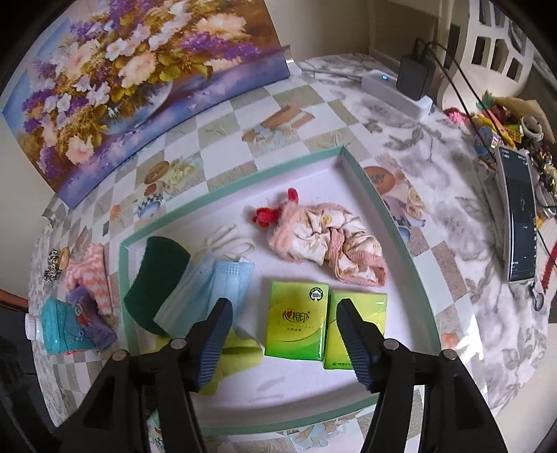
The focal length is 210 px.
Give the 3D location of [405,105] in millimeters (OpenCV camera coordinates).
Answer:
(182, -206, 226)

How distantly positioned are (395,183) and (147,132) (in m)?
0.416

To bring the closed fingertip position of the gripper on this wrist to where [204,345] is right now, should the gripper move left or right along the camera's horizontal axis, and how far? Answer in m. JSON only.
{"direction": "left", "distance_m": 0.031}

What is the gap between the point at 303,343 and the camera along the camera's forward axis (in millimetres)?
152

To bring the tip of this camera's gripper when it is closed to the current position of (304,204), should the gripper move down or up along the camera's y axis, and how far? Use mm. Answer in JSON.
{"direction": "up", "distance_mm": 78}

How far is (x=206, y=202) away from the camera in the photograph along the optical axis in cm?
21.6

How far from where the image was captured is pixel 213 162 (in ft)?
0.856

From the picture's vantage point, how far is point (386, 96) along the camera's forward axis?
0.786 ft

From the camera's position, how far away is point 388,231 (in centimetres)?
17.3

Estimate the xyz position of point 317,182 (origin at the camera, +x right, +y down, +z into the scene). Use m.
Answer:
(0.038, -0.068, 0.220)

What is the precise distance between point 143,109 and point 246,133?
217 millimetres

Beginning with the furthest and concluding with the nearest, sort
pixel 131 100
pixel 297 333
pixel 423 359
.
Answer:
pixel 131 100, pixel 297 333, pixel 423 359

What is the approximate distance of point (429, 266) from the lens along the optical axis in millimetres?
173

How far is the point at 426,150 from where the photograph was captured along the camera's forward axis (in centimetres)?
21.2

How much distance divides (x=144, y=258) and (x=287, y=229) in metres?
0.157

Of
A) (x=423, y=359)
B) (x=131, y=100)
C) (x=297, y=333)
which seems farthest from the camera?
(x=131, y=100)

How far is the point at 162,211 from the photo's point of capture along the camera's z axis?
25.5cm

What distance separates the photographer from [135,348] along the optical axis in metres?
0.184

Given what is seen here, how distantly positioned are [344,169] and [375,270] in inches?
4.36

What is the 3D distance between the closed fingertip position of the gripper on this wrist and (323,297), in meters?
0.045

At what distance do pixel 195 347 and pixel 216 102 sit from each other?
38.7 centimetres

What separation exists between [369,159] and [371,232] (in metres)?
0.095

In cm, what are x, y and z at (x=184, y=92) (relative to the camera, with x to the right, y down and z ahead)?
(-17.0, -26.6, 27.3)

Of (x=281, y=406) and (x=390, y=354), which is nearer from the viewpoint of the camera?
(x=390, y=354)

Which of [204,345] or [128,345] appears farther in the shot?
[128,345]

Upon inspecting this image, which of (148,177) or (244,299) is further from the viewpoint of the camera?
(148,177)

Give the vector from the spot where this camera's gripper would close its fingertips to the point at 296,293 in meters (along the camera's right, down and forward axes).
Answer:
(0.010, 0.001, 0.036)
